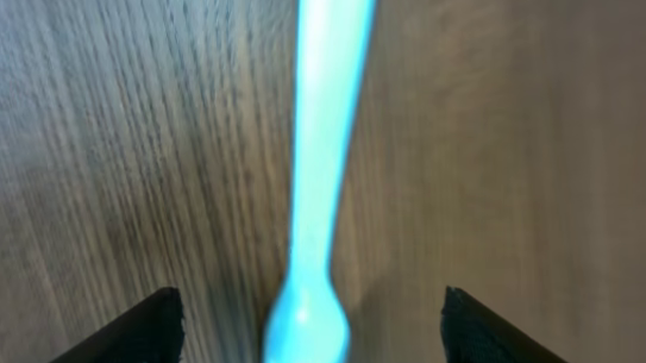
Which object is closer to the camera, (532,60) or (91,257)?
(91,257)

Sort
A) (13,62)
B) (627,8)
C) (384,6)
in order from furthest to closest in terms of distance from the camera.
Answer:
(627,8)
(384,6)
(13,62)

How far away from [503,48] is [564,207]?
2.68 inches

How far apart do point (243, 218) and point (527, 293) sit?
116 millimetres

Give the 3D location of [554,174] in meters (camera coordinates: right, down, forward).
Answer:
(0.089, -0.003, 0.150)

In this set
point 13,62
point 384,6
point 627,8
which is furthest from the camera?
point 627,8

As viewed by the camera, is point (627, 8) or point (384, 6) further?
point (627, 8)

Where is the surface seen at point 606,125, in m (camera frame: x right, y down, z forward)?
(0.113, -0.022, 0.154)

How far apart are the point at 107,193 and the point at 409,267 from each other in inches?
3.84

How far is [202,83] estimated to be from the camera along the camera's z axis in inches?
4.17

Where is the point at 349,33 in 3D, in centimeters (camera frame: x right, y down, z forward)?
(0.8, -4.3, 11.1)

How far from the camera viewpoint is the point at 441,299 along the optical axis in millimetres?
142

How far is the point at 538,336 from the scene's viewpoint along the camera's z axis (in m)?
0.159

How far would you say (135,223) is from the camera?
0.106 m

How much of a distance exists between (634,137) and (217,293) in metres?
0.174

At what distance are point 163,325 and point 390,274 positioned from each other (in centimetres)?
7.6

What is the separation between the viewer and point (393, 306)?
0.445 feet

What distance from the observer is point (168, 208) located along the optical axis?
10.8 centimetres

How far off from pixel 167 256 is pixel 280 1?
0.262 ft

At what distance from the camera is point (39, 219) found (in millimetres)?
99

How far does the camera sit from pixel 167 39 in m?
0.102

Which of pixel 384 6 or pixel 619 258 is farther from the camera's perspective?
pixel 619 258

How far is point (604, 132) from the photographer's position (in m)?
0.155
